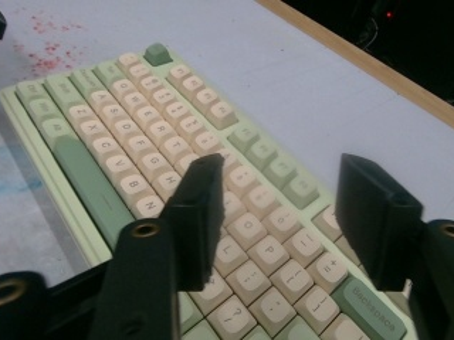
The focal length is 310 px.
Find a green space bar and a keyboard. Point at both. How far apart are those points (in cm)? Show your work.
Green space bar: pixel (105, 206), depth ≈ 17.1 cm
Keyboard: pixel (118, 121), depth ≈ 21.8 cm
Gap in the image plane ≈ 5.7 cm
Depth gap = 21.8 - 17.1 = 4.7 cm
Straight-line distance = √(gap in the image plane² + depth gap²) = √(5.7² + 4.7²) = 7.4 cm
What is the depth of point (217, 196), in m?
0.089
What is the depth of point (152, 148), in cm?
20.5
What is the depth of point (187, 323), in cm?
14.0
